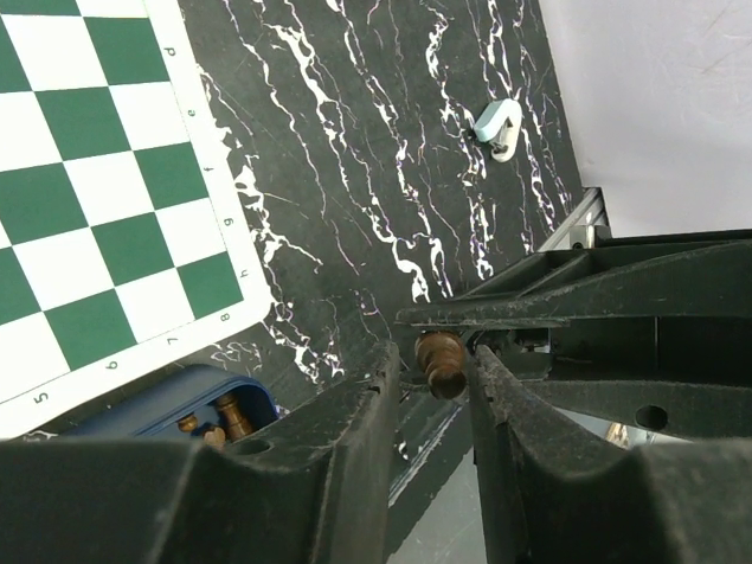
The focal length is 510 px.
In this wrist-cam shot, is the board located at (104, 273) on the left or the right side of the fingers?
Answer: left
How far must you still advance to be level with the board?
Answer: 4.5 inches
